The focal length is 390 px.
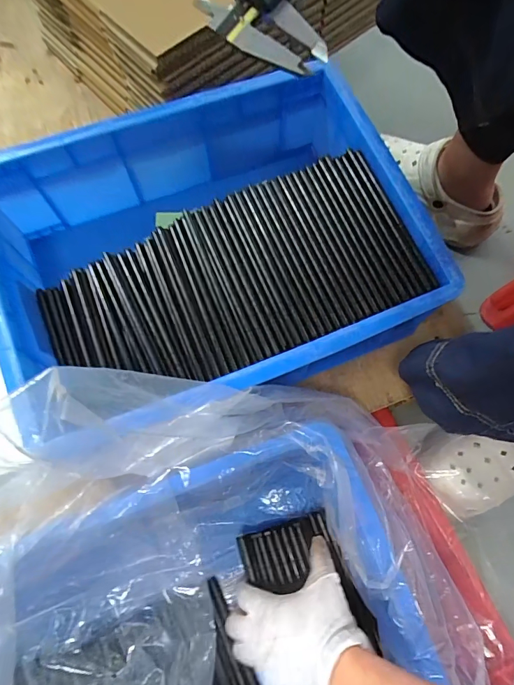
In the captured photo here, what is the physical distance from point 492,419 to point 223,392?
226mm

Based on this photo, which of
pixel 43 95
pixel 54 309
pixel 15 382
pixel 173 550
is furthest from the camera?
pixel 43 95

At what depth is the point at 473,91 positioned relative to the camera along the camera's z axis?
0.447 meters

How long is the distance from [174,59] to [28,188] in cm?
20.5

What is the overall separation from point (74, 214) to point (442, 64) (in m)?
0.450

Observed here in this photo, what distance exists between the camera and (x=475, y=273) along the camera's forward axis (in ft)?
2.212

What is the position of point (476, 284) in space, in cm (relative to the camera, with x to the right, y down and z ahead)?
(38.9, -9.6, 68.3)

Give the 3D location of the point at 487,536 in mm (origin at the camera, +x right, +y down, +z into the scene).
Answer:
(237, 201, 369)

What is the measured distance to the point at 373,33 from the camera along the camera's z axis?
659 millimetres

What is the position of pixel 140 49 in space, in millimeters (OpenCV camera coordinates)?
(-116, -295, 443)

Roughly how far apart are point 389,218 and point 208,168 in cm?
23.8

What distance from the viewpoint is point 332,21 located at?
60.1cm

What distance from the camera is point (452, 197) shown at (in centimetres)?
58.9

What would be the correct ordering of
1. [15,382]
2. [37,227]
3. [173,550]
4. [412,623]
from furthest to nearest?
1. [37,227]
2. [173,550]
3. [15,382]
4. [412,623]

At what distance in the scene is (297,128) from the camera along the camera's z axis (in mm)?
505

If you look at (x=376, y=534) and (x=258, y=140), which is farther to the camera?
(x=258, y=140)

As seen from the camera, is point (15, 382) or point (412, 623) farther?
point (15, 382)

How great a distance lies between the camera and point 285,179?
0.419 metres

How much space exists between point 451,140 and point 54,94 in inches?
22.00

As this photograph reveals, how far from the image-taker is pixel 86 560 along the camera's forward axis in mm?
393

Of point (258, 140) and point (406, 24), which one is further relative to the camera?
point (258, 140)

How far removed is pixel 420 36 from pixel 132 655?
25.05 inches

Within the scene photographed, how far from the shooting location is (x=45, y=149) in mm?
425
